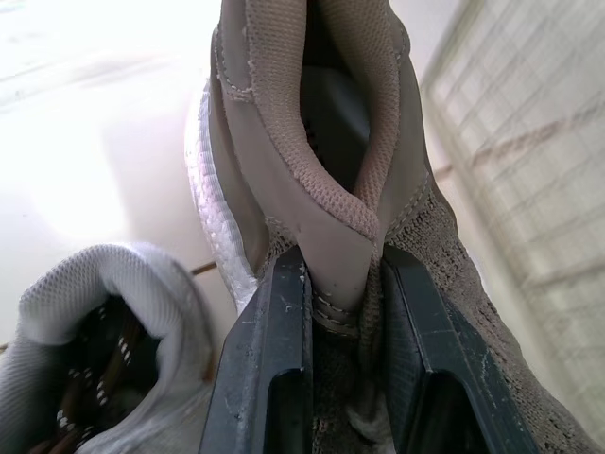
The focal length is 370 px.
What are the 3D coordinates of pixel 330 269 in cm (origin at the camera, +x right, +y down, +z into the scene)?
(0.5, 0.8, 7.2)

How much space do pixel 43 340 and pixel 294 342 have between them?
0.11 metres

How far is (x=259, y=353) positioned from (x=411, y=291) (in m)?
0.03

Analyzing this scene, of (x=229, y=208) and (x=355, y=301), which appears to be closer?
(x=355, y=301)

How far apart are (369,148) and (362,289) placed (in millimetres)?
30

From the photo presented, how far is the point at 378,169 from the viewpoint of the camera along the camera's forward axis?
7.8cm

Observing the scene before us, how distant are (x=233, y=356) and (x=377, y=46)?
0.218 ft

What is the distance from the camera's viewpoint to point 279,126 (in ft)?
0.23

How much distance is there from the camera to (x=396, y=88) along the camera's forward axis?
8.1 cm

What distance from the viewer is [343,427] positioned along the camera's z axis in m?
0.08

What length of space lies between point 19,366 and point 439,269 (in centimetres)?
13.9

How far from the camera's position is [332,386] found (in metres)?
0.08

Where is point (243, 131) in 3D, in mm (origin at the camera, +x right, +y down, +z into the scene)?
(-12, -19, 76)

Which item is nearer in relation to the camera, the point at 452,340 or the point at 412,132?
the point at 452,340

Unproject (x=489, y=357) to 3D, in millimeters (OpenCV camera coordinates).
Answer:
(31, 22, 62)

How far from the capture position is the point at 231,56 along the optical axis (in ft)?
0.24

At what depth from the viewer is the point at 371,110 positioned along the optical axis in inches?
3.31

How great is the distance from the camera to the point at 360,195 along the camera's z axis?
0.08 metres

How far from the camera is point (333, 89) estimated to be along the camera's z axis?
0.10 m

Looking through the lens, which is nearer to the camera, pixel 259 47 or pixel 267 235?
pixel 259 47

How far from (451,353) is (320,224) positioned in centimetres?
3.1
